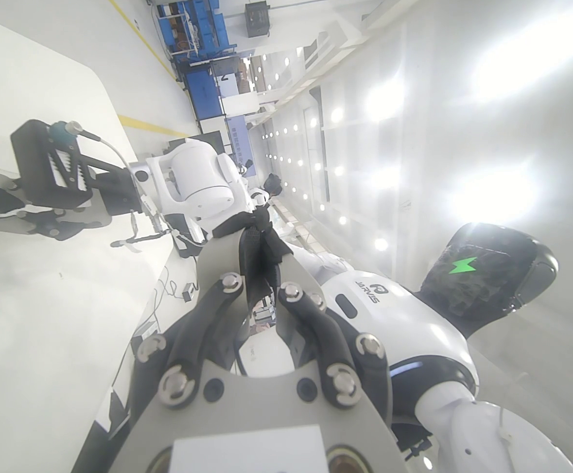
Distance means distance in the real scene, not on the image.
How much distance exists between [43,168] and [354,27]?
609.5 cm

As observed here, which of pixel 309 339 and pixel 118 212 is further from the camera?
pixel 118 212

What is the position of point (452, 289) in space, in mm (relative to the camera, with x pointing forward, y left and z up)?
(514, -357, -115)

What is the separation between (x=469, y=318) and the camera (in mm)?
494

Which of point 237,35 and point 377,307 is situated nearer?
point 377,307

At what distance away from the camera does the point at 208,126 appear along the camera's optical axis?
570.5 centimetres

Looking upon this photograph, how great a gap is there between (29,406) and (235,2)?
6373mm

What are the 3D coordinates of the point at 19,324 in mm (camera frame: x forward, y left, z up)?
(251, 352, -116)

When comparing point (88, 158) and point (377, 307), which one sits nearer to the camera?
point (88, 158)

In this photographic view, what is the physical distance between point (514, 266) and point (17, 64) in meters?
0.998

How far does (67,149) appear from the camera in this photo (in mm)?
172

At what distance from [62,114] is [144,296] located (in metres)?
0.452

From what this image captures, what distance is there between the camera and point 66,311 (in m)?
0.322

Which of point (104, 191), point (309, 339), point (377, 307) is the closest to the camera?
point (309, 339)

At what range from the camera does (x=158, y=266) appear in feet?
2.182

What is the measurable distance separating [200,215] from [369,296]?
0.365 meters

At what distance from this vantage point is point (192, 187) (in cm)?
29.9

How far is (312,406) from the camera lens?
0.186ft

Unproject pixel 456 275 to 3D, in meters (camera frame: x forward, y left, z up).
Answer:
(0.517, -0.368, -0.087)

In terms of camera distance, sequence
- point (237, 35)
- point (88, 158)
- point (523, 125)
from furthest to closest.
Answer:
point (237, 35) → point (523, 125) → point (88, 158)

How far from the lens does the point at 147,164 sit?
271 millimetres

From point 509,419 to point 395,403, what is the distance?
0.454 feet

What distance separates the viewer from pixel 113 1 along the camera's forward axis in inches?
96.12
